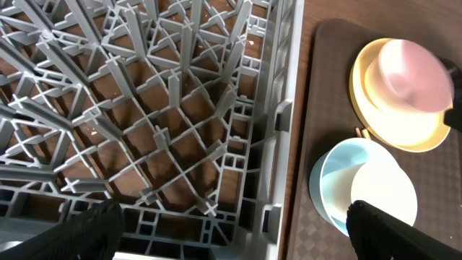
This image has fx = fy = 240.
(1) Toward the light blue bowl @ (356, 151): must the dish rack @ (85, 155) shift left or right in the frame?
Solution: Right
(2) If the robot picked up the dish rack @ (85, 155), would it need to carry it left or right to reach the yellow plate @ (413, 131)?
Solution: Right
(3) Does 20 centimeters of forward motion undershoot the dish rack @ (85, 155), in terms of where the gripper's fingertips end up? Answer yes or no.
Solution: No
